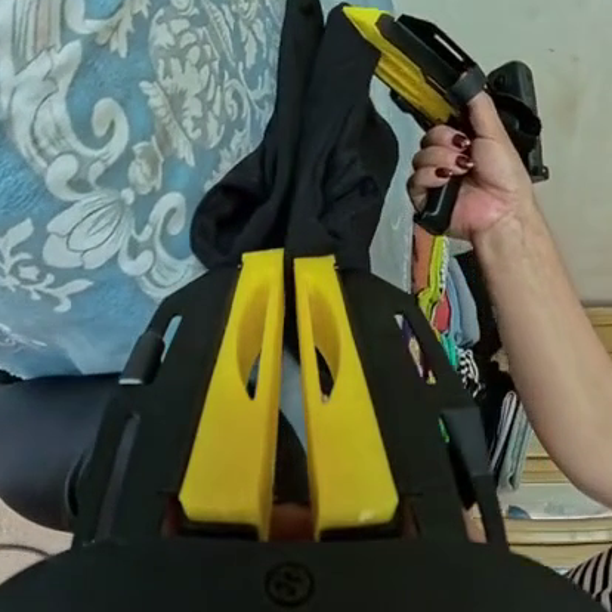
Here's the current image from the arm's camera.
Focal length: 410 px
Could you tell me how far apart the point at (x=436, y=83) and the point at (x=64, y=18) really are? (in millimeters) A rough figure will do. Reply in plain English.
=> Around 254 mm, point to point.
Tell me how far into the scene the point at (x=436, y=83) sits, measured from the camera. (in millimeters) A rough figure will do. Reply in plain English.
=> 271 mm from the camera.
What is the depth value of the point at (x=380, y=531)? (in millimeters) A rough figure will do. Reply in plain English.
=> Estimated at 65 mm.
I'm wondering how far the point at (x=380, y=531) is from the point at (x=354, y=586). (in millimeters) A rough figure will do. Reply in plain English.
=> 16 mm or so.
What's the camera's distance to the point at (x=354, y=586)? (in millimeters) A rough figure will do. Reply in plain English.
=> It's 50 mm away.
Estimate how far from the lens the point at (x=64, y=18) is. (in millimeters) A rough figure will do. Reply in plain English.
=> 105 mm from the camera.
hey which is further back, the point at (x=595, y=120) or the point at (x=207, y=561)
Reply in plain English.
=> My answer is the point at (x=595, y=120).
